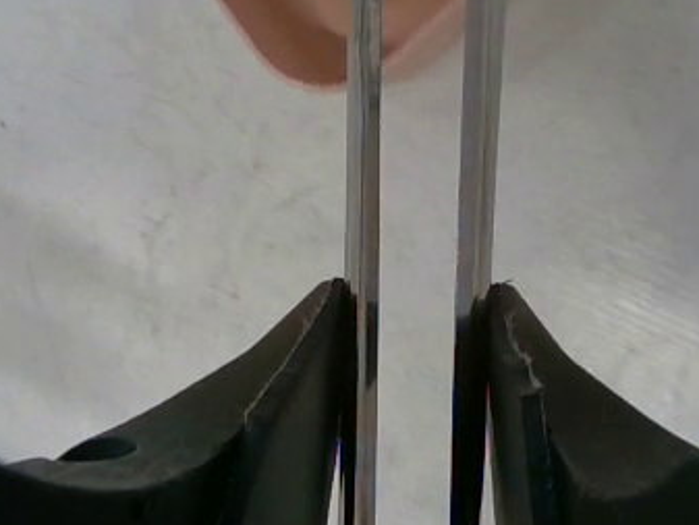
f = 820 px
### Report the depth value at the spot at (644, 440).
roughly 7.7 centimetres

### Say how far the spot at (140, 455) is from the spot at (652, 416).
roughly 25.7 centimetres

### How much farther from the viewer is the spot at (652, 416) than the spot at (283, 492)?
roughly 19.9 centimetres

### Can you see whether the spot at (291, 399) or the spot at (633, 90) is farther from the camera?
the spot at (633, 90)

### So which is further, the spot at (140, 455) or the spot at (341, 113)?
the spot at (341, 113)

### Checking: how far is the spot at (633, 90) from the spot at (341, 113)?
roughly 11.6 centimetres

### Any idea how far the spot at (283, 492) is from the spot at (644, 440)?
roughly 4.0 centimetres

